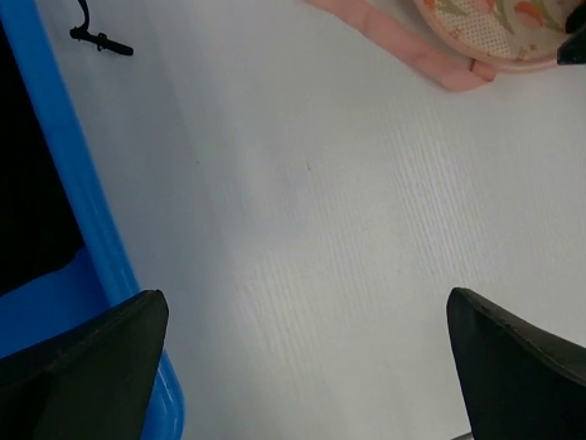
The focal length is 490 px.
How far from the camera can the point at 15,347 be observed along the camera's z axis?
1.200 feet

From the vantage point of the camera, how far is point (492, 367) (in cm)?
11.1

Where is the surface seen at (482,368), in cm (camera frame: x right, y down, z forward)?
(4.6, 3.6, 11.8)

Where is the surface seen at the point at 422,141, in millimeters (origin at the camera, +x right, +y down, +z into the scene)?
(107, -64, 405)

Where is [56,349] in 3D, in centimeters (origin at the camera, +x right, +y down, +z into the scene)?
(-4.7, 2.6, 9.6)

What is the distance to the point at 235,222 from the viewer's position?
0.390 m

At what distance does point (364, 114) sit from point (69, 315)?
27.5cm

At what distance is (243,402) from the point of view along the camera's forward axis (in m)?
0.405

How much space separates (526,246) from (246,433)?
0.291 m

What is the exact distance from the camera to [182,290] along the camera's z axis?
38.9 centimetres

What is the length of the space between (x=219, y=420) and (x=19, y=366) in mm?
344

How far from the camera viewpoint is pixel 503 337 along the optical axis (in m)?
0.104

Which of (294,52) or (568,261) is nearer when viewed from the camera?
(294,52)

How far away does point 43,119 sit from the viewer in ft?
0.806

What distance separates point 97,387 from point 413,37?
14.49 inches

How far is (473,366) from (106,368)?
8.9cm

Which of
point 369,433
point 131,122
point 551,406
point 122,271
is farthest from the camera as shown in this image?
point 369,433

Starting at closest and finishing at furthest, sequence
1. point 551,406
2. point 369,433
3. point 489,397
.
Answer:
point 551,406
point 489,397
point 369,433

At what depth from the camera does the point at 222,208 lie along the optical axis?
0.387 metres

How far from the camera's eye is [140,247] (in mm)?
381

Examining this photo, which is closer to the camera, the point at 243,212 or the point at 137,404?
the point at 137,404

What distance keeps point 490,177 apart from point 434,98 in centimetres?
8.3

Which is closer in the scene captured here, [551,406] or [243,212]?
[551,406]
